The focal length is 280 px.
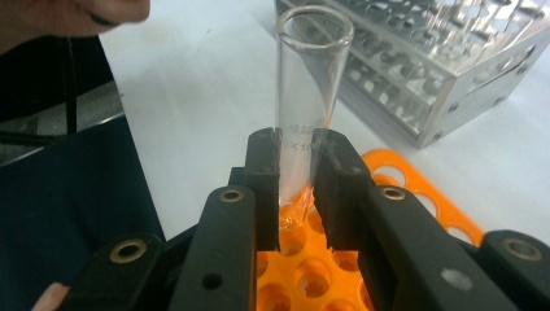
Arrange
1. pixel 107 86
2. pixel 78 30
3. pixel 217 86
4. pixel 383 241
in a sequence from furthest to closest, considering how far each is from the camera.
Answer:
pixel 107 86
pixel 217 86
pixel 78 30
pixel 383 241

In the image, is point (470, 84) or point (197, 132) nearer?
point (470, 84)

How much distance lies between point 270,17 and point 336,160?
341 millimetres

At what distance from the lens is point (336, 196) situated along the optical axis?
0.079m

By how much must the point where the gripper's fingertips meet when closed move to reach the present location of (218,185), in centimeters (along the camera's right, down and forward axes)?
(-5.4, 1.8, 11.6)

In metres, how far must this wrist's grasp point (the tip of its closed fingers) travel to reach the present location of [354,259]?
0.063

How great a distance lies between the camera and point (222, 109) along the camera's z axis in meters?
0.279

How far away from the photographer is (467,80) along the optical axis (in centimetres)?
18.0

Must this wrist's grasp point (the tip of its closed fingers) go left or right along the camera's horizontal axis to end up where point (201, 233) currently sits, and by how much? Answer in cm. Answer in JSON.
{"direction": "left", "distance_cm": 2.4}

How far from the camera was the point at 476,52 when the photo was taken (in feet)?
0.580

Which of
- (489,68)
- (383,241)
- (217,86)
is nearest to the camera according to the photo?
(383,241)

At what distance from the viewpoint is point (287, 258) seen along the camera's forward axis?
0.462ft

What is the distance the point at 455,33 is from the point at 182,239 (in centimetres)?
21.6

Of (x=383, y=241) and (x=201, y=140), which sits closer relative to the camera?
(x=383, y=241)

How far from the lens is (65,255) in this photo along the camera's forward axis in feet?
0.864

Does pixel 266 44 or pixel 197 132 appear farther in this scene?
pixel 266 44

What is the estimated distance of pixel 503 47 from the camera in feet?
0.578

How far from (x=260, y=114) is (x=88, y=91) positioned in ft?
4.401

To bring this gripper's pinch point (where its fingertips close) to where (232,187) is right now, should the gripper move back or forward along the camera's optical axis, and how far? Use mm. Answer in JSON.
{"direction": "back", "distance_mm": 35}

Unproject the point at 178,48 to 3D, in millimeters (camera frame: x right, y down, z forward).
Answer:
(-120, -134, 352)

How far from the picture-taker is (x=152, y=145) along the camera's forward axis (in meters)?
0.263

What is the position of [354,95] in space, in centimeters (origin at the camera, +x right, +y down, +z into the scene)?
(7.6, -5.7, 26.9)

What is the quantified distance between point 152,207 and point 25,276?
4.57 inches

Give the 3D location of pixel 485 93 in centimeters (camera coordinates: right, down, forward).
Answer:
(15.9, -4.6, 21.1)

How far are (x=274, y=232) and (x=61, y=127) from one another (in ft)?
4.899

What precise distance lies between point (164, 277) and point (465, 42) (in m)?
0.218

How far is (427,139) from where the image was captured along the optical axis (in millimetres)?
217
